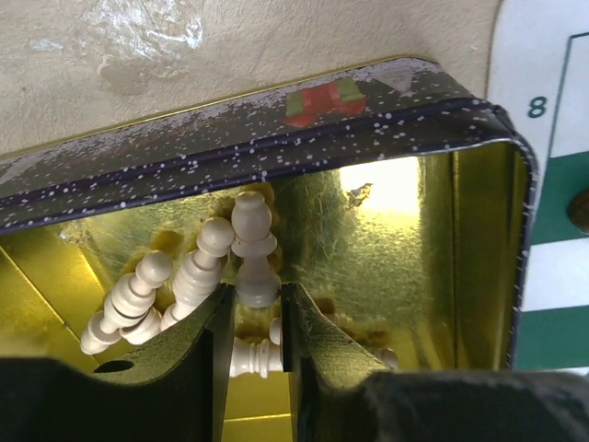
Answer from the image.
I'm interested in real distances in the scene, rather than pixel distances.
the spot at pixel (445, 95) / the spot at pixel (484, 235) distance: 4 cm.
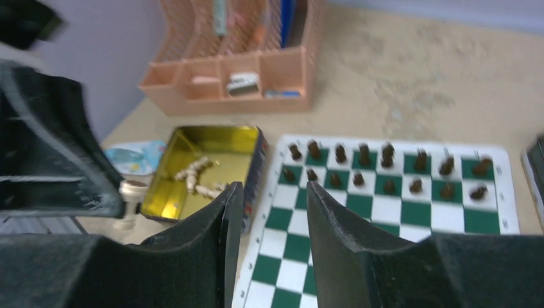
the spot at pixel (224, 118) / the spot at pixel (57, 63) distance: 34 cm.
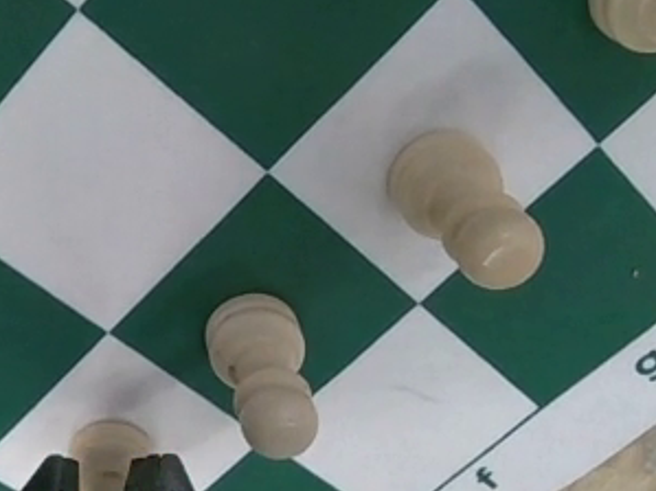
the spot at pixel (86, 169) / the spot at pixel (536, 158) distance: 7 cm.
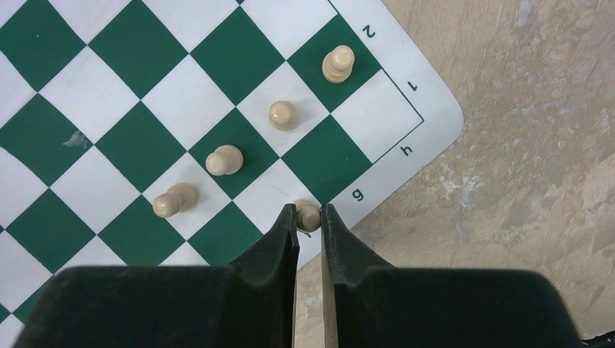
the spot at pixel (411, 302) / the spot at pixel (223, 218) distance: 16 cm.
